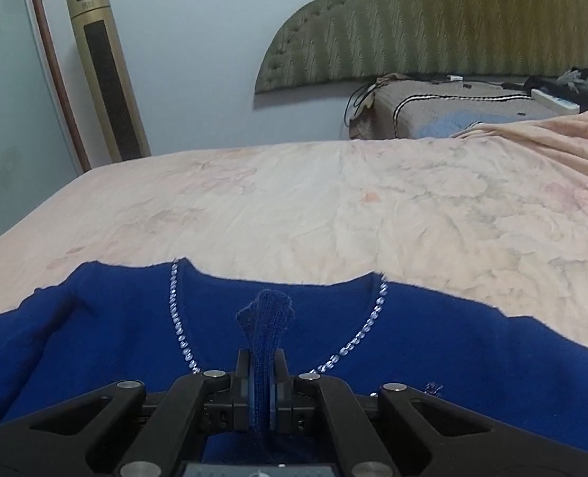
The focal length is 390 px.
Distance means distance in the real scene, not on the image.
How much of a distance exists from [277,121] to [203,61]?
343 millimetres

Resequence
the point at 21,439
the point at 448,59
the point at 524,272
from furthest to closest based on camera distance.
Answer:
1. the point at 448,59
2. the point at 524,272
3. the point at 21,439

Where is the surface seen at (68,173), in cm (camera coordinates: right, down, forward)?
(-86.6, -26.8, 133.5)

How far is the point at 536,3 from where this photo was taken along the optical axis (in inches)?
41.38

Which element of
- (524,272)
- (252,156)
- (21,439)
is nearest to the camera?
(21,439)

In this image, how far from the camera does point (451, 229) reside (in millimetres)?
350

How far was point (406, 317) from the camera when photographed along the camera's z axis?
10.13 inches

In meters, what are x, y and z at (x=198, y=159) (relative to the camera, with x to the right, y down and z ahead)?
(-0.156, -0.132, 0.630)

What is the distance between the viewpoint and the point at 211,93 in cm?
131.4

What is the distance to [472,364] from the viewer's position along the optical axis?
0.699 ft

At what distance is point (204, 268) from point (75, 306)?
12.3 centimetres

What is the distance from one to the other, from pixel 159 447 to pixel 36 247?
1.640 ft

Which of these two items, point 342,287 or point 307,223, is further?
point 307,223

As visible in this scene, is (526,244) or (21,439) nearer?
(21,439)

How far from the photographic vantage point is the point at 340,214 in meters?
0.401

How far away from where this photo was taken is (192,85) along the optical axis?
1296 millimetres

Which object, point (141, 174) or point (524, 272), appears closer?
point (524, 272)

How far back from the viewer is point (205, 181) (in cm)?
53.4

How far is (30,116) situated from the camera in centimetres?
110.1

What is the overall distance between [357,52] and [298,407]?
1317 millimetres

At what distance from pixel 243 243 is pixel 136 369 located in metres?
0.167

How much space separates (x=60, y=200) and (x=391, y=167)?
534 mm

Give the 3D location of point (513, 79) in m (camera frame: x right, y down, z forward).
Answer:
(0.794, -0.575, 1.168)
